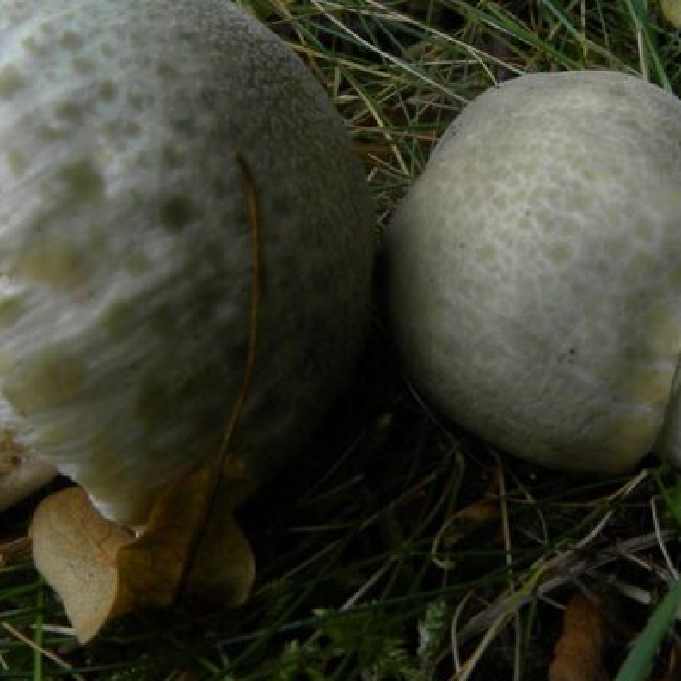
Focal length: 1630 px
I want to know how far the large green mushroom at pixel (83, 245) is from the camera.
Roughly 211 mm
